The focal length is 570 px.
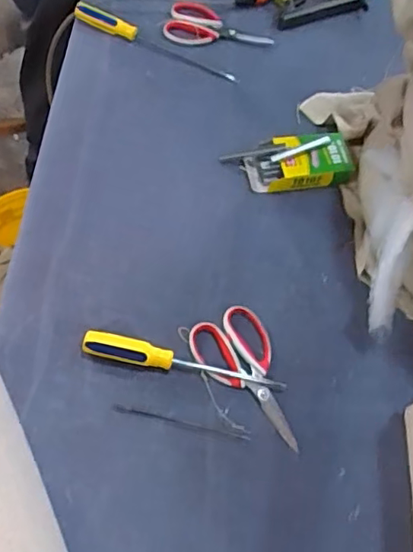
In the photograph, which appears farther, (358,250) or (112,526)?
(358,250)

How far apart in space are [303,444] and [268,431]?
44 mm

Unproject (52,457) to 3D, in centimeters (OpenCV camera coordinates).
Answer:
(-17.8, 20.9, 64.3)

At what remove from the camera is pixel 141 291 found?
765 mm

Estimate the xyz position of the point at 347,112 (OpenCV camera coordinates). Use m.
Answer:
(0.228, -0.267, 0.939)

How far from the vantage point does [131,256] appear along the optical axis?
31.31 inches

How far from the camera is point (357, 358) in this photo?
75.2 cm

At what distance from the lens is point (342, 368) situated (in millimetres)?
746

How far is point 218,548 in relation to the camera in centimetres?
63.5

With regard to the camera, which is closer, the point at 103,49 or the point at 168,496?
the point at 168,496

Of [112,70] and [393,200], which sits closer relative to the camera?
[393,200]

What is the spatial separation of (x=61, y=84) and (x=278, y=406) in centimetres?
65.2

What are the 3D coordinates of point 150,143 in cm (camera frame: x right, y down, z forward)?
(-9.3, -21.8, 92.6)

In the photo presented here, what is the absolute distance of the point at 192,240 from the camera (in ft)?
2.694

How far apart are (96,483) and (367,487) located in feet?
1.026

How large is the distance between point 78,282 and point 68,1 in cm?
56.9

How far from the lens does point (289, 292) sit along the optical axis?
79.5 centimetres

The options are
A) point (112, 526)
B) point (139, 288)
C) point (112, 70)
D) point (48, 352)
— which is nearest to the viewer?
point (112, 526)

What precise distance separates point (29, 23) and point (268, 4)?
512 mm

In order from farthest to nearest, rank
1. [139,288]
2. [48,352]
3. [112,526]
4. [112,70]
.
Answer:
[112,70]
[139,288]
[48,352]
[112,526]

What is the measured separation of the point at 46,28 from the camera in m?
1.141

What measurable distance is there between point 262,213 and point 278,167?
7.4 cm

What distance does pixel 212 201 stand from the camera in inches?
33.75
